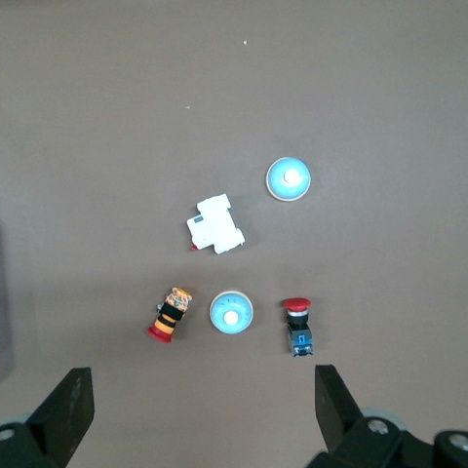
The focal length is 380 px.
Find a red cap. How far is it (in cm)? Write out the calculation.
Position in the image: (296, 304)
Edges: (284, 304), (310, 304)
Size in pixels = 310 - 284 = 26 px
Real size ≈ 3.8 cm
Depth = focal length * real size / size in pixels = 380 * 3.8 / 26 = 55.5 cm
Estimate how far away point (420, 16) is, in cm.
55.3
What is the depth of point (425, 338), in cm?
56.9
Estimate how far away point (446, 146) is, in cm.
55.9
